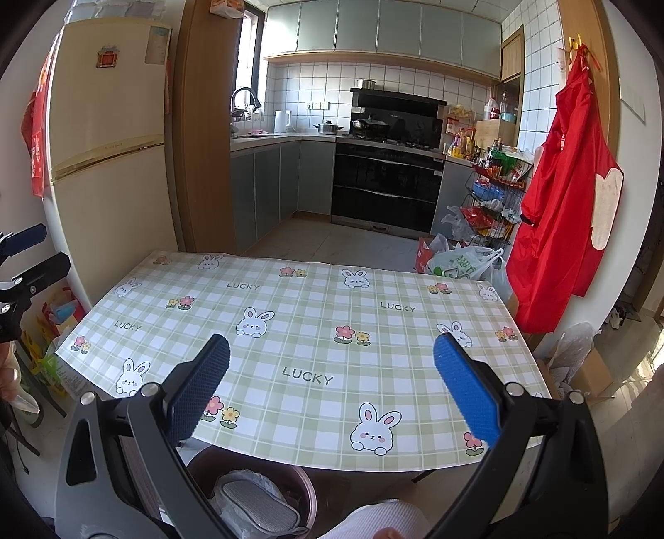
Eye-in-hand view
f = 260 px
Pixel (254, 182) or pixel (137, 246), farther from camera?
pixel (254, 182)
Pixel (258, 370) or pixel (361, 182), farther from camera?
pixel (361, 182)
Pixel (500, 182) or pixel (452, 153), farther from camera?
pixel (452, 153)
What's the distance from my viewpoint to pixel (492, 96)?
165cm
